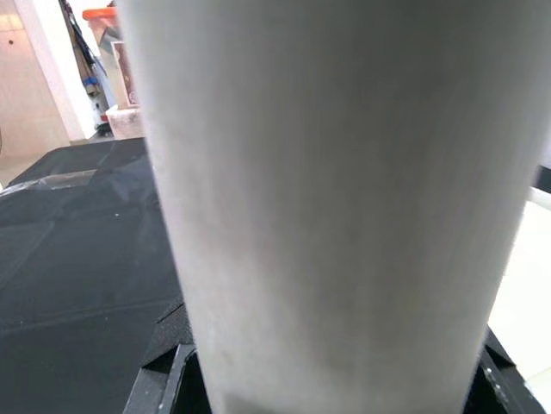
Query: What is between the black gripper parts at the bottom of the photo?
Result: A large grey object
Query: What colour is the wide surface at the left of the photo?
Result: Black
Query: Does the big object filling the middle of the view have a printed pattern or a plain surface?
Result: Plain surface
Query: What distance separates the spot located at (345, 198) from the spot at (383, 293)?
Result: Estimated: 0.6 inches.
